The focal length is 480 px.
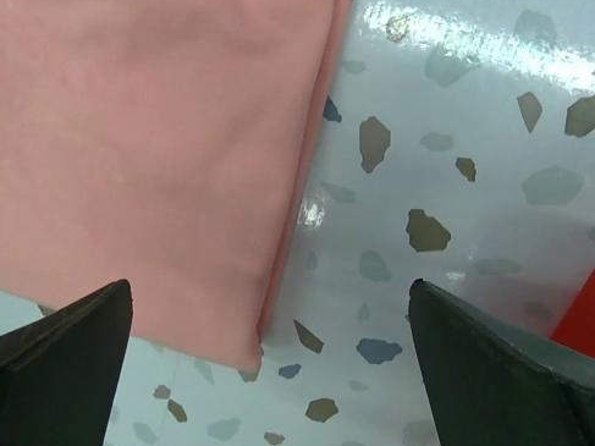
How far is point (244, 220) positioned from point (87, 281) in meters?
0.077

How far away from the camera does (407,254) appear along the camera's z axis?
0.195 meters

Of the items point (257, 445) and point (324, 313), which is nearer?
point (324, 313)

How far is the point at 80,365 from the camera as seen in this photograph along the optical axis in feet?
0.349

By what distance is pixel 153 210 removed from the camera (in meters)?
0.196

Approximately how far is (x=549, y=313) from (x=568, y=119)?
2.91 inches

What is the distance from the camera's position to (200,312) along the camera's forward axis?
201 mm

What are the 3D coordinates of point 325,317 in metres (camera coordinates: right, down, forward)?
(0.012, 0.041, 0.209)

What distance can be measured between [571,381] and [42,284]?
0.208 m

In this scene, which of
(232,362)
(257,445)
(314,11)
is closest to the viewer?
(314,11)

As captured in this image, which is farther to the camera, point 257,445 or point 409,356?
point 257,445

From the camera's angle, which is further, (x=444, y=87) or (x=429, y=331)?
(x=444, y=87)

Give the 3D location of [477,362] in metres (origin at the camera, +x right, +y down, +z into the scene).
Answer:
(0.038, 0.029, 0.102)

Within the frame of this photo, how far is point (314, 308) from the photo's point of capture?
0.686ft

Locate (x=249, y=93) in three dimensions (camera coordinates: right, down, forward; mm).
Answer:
(-18, -49, 182)

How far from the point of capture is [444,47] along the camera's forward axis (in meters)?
0.172

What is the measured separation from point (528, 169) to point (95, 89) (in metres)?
0.169

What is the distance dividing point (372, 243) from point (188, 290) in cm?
7.8

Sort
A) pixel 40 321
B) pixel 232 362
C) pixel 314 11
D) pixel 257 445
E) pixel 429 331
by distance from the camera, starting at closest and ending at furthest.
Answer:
1. pixel 40 321
2. pixel 429 331
3. pixel 314 11
4. pixel 232 362
5. pixel 257 445

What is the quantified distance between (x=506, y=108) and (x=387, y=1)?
0.184 ft

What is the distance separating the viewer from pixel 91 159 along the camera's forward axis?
0.198m

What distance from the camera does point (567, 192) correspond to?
177 mm

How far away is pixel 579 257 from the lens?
182 millimetres
